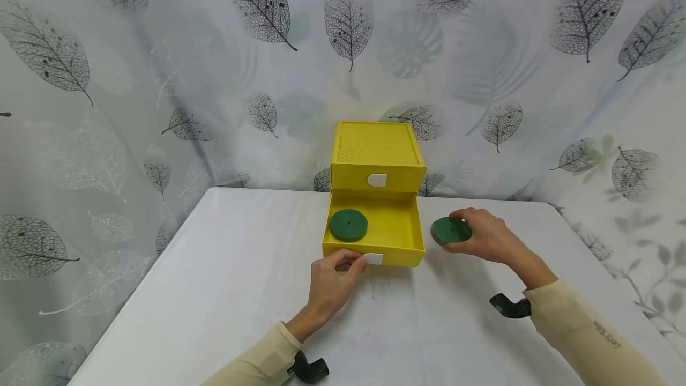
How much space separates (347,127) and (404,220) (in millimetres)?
277

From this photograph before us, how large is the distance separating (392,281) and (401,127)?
1.300ft

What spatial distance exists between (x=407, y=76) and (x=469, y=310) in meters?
0.55

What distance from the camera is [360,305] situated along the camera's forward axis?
495mm

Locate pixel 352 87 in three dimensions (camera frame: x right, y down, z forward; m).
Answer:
(0.028, -0.268, 0.581)

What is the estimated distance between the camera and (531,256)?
1.236 ft

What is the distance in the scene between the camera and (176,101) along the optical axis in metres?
0.58

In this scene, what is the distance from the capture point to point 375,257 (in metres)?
0.45

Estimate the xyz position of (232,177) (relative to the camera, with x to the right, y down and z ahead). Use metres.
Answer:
(-0.319, -0.051, 0.748)

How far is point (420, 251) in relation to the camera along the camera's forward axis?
1.509 ft

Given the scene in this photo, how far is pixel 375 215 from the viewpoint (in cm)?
57.8

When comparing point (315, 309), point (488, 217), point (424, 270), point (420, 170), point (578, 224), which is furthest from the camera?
point (578, 224)

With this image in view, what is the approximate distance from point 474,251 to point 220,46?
2.165 ft

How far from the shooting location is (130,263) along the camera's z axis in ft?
1.67

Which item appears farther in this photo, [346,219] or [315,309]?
[346,219]

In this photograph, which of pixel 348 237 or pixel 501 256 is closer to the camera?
pixel 501 256

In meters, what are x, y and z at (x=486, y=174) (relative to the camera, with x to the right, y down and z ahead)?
(0.408, -0.058, 0.710)

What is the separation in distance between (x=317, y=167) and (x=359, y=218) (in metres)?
0.28

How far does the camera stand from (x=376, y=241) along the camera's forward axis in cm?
52.2

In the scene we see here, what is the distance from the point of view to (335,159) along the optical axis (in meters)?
0.51

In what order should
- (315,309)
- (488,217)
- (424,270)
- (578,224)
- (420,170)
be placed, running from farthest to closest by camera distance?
(578,224) → (424,270) → (420,170) → (488,217) → (315,309)

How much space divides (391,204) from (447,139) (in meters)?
0.26

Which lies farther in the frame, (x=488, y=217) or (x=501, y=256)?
(x=488, y=217)
